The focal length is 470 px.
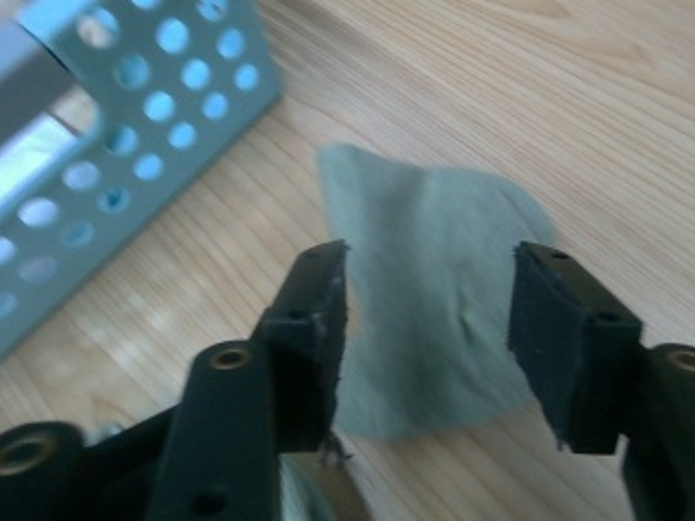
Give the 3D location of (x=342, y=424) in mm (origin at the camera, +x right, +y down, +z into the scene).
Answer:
(-1, 49, 141)

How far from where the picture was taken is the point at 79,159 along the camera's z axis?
5.34 inches

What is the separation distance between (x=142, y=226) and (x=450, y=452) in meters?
0.129

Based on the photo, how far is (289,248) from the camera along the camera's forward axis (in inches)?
6.47

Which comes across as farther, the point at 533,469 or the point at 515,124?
the point at 515,124

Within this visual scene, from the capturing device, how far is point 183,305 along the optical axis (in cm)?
16.3

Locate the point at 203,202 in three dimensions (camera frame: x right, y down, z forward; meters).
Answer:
(-0.052, -0.021, 0.176)

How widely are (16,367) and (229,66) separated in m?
0.122

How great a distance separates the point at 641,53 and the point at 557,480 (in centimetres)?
15.9

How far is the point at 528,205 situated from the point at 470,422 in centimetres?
7.4

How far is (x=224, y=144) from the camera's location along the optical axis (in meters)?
0.178

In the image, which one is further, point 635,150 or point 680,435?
point 635,150

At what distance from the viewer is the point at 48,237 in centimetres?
14.5

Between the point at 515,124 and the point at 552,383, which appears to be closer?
the point at 552,383

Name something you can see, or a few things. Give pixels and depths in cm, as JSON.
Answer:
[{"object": "basket wall", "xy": [142, 98], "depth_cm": 13.9}]

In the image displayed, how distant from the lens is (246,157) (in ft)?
0.592

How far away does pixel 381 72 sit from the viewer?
18.6 centimetres

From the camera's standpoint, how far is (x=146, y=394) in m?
0.154
